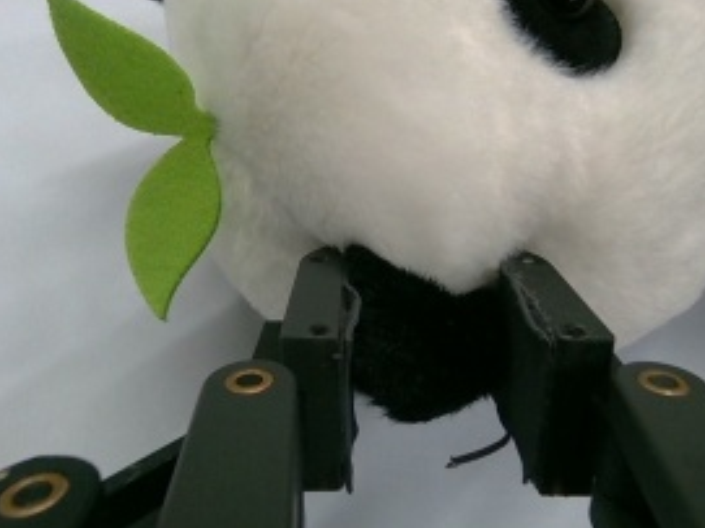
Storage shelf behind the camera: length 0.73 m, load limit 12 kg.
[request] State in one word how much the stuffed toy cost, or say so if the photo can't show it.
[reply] Unknown
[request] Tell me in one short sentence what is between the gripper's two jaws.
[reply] A black furry part of the plush toy is between the gripper's jaws.
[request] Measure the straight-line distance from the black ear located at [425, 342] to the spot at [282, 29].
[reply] My estimate is 6.8 centimeters.
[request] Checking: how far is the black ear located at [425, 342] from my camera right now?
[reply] The depth is 10.6 centimeters.
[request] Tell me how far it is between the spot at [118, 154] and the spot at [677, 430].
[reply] About 16.7 centimeters.
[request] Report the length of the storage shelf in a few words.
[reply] 0.73 m
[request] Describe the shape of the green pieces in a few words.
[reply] Like pointed leaves
